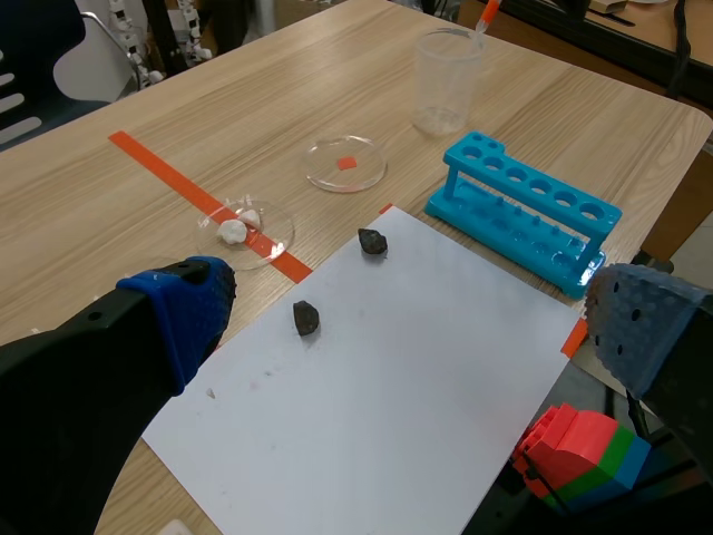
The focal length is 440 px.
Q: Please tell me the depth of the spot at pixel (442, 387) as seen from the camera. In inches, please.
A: 12.8 inches.
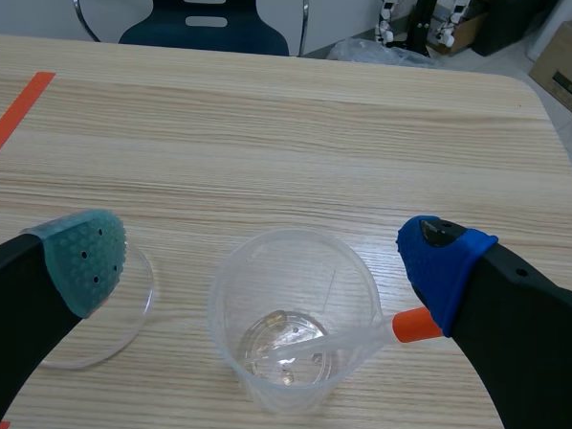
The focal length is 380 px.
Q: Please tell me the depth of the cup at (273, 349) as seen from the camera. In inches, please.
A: 9.4 inches.
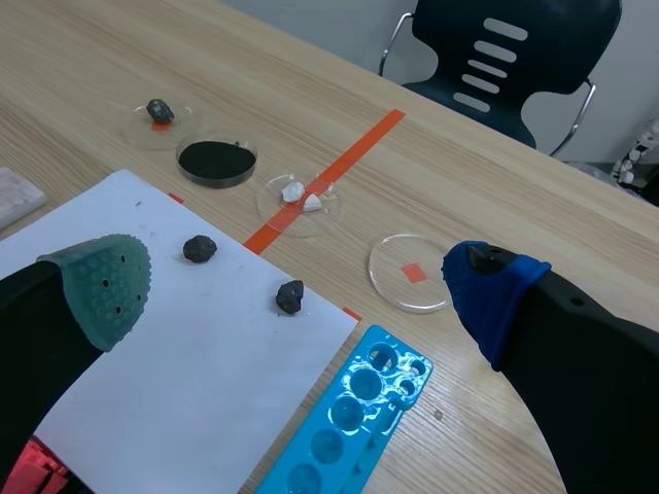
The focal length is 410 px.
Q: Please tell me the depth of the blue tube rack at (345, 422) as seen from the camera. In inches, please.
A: 9.5 inches.
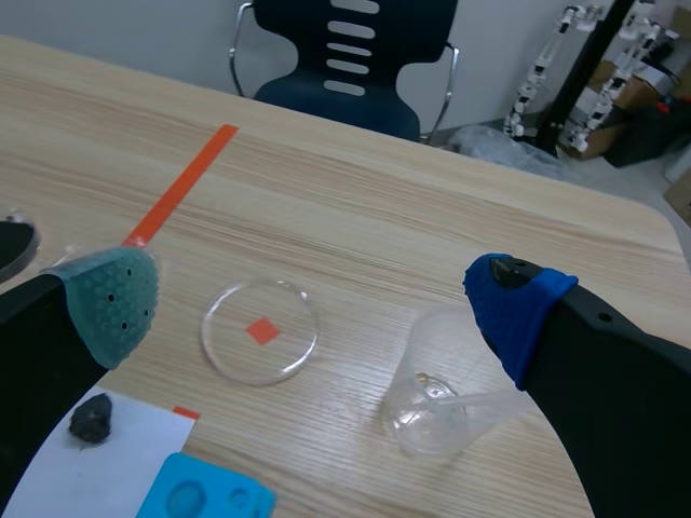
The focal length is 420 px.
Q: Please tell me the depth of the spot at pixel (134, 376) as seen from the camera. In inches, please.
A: 12.0 inches.
